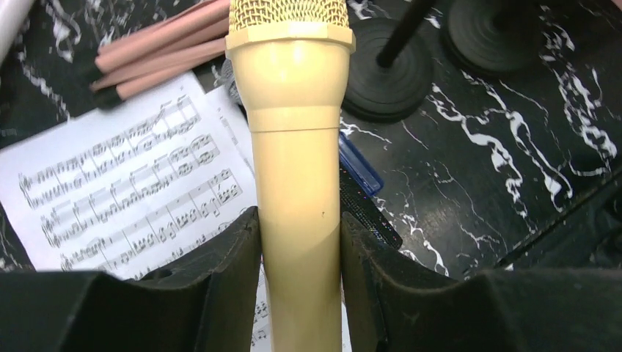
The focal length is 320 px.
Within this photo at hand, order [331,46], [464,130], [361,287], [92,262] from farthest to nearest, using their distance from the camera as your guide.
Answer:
[464,130] → [92,262] → [331,46] → [361,287]

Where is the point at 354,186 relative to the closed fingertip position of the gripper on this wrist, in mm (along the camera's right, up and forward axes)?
(47, 11, 139)

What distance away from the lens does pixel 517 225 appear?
316mm

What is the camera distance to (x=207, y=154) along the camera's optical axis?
1.018 feet

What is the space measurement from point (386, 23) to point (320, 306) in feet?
1.013

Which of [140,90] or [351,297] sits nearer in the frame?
[351,297]

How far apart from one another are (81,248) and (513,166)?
0.431 m

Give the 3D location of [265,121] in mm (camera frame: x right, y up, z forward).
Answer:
(-14, 20, 111)

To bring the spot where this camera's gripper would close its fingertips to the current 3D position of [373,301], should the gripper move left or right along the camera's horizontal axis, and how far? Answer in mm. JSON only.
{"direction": "right", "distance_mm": 18}

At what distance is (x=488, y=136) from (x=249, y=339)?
1.056ft

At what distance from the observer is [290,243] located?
11.8 centimetres

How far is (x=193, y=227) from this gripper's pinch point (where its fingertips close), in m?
0.183

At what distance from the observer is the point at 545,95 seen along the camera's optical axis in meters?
0.342

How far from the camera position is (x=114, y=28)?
330 millimetres

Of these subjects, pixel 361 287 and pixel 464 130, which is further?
pixel 464 130

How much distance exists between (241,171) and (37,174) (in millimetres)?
192

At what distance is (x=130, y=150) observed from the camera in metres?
0.307

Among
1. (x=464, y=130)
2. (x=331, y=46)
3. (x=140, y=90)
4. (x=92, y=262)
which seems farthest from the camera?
(x=464, y=130)

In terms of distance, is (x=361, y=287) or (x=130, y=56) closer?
(x=361, y=287)

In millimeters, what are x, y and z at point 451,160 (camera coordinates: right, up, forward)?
(150, 19, 324)

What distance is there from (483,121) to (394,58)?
0.122 meters

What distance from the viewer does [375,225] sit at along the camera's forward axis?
28.1 centimetres

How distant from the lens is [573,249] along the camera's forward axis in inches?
12.46

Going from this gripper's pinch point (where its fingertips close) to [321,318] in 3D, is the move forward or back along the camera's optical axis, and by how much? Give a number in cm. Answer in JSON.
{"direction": "back", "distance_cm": 2.3}

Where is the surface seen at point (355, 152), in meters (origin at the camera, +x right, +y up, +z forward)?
(0.048, 0.026, 0.305)

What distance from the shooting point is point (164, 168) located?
0.306 meters

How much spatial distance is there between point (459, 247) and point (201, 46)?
32.1 cm
